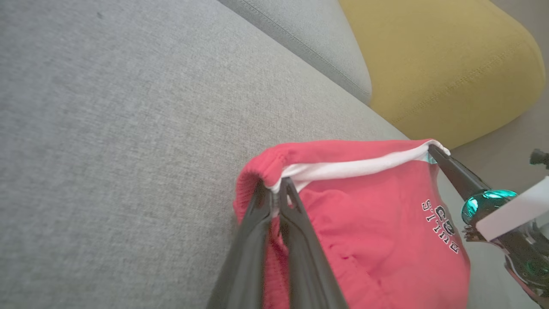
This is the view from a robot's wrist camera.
> Does the yellow cushion near <442, 59> lie beyond 300 millimetres of the camera? True or false?
true
> Estimate depth: the surface at <224, 93>. (in millimeters) Roughly is fine.
157
> how far apart the surface at <417, 135> and the yellow cushion near <442, 59>
(in millimeters) Roughly is fine.
207
> Checking: how far is the surface at <125, 184> from my camera right now, in millimeters? Roughly is fine.
95
> How far into the scene is the surface at <243, 28>, counting from the camera, in millimeters? Roughly is fine.
233
> Guess how far the surface at <389, 36> is from the lens. (in millimeters) Roughly is fine.
677
> What's the spatial distance between the surface at <243, 28> and the surface at <125, 184>, in millimeters? Roughly is fine.
216
> I'd like the distance from the camera to the surface at <170, 122>. (in millimeters) Roughly is fine.
121
